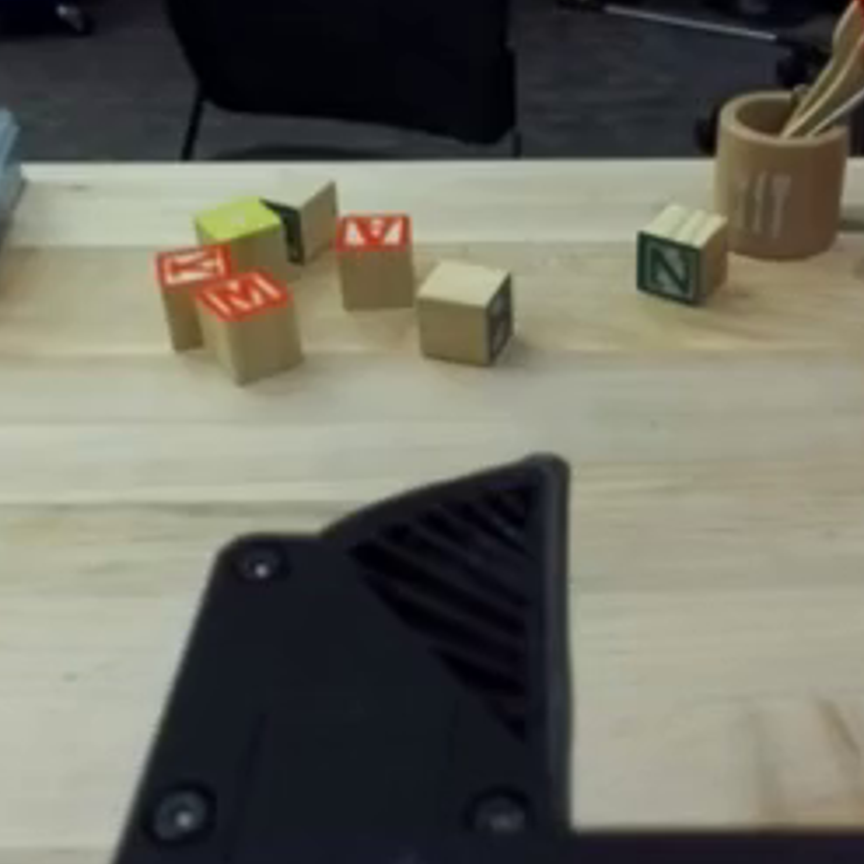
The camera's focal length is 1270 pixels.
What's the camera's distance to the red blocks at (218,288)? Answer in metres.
around 0.507 m

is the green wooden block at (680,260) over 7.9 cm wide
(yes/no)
no

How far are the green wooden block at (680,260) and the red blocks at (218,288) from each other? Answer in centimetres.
around 19.1 cm

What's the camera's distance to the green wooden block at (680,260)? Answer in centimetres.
around 54.2 cm

